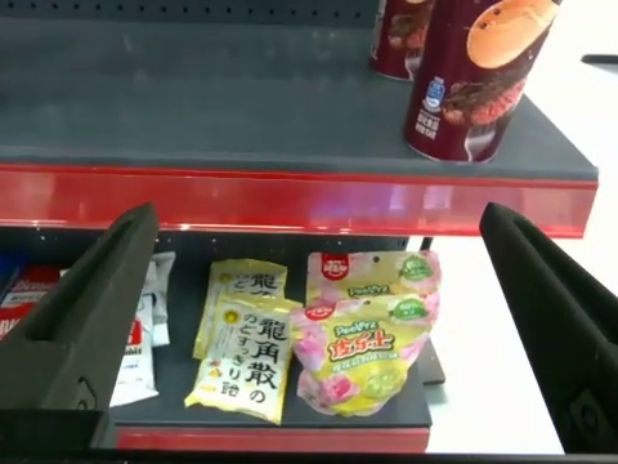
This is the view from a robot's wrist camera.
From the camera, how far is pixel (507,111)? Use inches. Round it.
10 inches.

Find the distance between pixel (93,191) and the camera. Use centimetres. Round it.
24 centimetres.

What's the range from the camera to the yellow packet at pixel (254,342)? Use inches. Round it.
25 inches.

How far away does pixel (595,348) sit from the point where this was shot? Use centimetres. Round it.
8 centimetres.

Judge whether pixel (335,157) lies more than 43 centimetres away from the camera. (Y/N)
N.

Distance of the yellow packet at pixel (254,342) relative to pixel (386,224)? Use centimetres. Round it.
41 centimetres.

